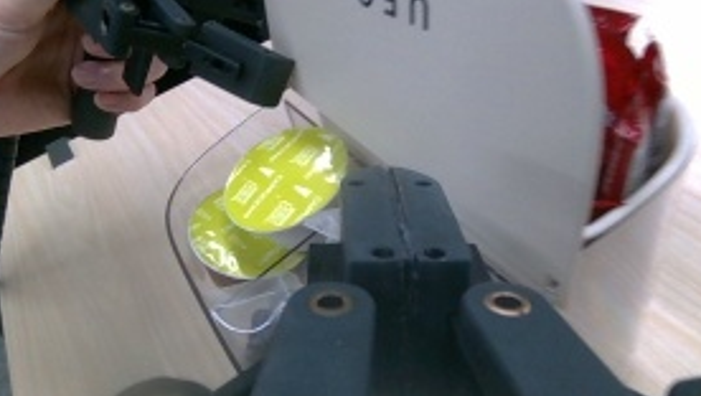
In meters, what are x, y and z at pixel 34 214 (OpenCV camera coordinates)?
(-0.257, 0.013, 0.441)

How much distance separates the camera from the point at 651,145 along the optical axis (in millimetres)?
149

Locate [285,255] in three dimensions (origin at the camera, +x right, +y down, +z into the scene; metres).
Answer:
(-0.025, 0.022, 0.210)

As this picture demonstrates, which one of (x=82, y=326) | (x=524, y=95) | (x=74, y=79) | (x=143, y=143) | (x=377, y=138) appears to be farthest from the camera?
(x=143, y=143)

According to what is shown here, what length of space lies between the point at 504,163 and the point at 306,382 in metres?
0.094

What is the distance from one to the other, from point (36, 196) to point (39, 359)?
0.596ft

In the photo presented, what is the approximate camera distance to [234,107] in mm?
494

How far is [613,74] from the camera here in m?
0.156

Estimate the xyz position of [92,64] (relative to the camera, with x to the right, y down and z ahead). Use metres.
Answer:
(-0.125, -0.065, 0.261)

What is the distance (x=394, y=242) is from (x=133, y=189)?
1.289 ft

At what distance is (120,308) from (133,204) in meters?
0.103

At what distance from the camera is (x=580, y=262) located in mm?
135

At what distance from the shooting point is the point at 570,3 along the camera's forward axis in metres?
0.103

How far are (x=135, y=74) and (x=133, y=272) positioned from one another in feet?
0.565

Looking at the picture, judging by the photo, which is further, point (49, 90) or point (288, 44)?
point (49, 90)

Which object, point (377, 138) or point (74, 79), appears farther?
point (74, 79)

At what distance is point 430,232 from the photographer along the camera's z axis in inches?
3.54

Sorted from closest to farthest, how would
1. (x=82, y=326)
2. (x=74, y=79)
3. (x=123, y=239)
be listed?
(x=74, y=79) → (x=82, y=326) → (x=123, y=239)

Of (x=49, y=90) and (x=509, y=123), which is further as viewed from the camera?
(x=49, y=90)

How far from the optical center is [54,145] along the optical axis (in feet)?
1.696

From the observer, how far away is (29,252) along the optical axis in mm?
405

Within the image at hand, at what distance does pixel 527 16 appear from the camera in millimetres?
113

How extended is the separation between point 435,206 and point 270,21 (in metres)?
0.165
